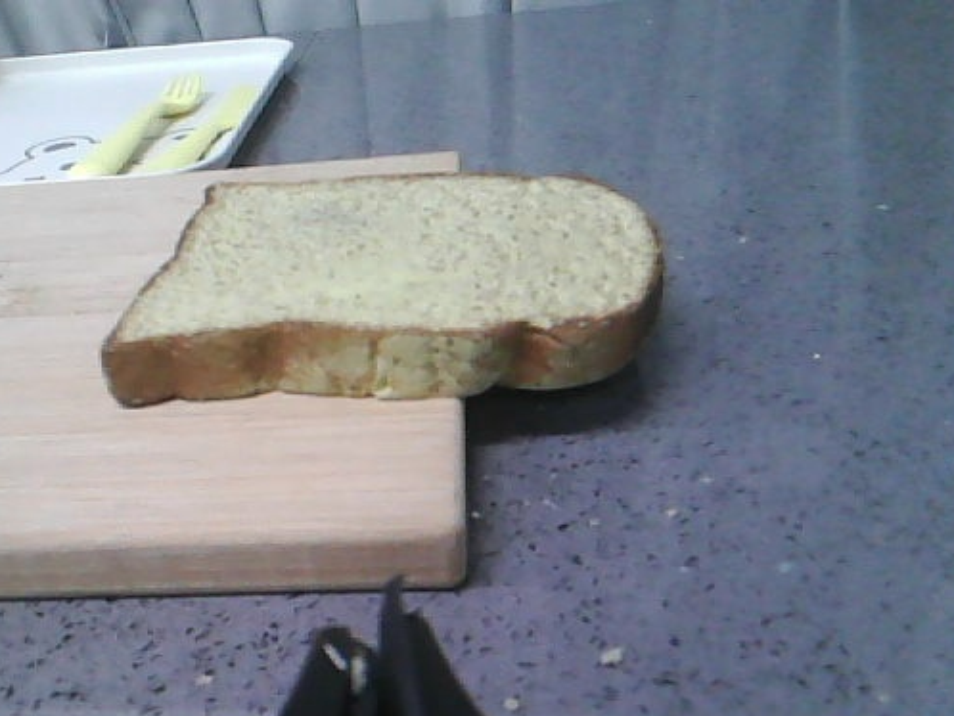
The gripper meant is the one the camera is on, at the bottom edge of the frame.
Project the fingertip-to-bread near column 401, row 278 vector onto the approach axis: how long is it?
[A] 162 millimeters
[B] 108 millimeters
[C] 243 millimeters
[A]

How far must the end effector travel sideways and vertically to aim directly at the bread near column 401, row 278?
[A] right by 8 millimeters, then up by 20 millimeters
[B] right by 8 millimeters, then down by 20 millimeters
[A]

